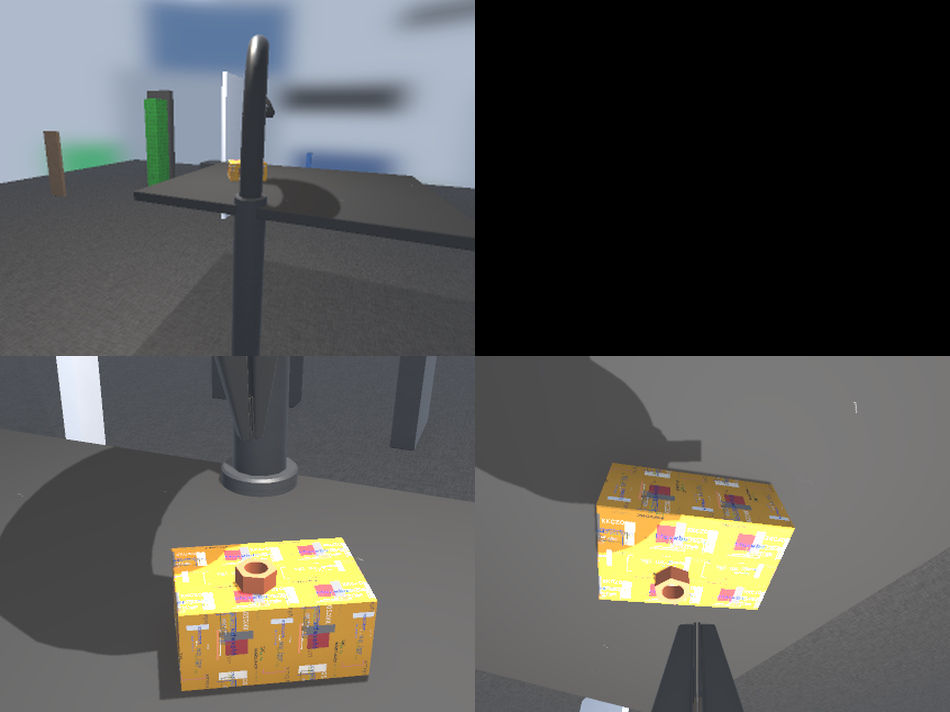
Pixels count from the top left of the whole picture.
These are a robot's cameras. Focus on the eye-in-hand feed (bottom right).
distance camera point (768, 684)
Approx. 2204 millimetres
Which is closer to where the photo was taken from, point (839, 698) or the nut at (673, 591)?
The nut at (673, 591)
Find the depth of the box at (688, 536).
Approx. 212 millimetres
